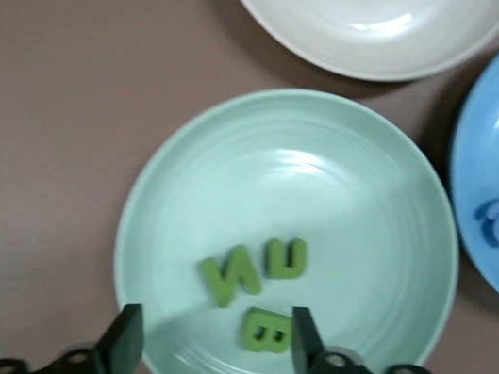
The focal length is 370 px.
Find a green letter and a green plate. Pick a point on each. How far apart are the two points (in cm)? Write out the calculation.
Green letter: pixel (240, 268), depth ~ 22.0 cm
Green plate: pixel (286, 166), depth ~ 22.6 cm
Offset in the image plane ~ 6.8 cm
Depth offset = 22.6 - 22.0 = 0.6 cm
Distance = sqrt(offset in the image plane**2 + depth offset**2) = sqrt(6.8**2 + 0.6**2) = 6.8 cm
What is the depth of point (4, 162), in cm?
21.4
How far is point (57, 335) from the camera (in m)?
0.221
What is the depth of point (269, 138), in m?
0.222
